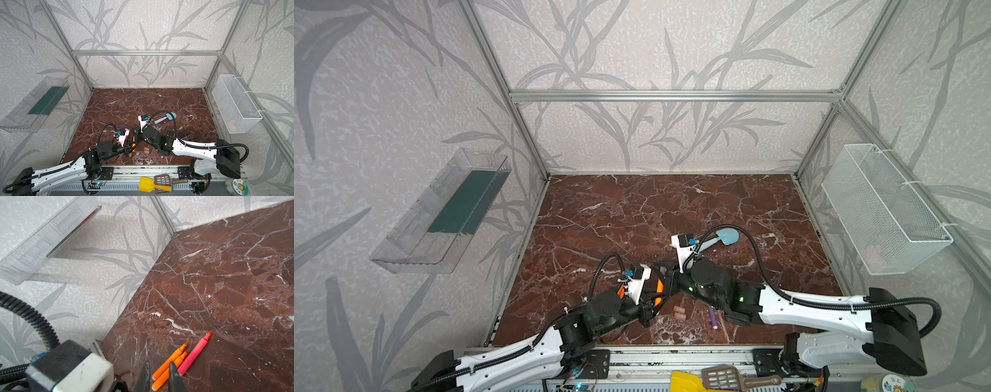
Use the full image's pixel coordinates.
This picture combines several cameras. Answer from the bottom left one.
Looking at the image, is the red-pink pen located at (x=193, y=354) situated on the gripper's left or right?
Right, I think.
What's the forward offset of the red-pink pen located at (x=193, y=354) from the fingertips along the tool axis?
About 5.2 inches, forward only.
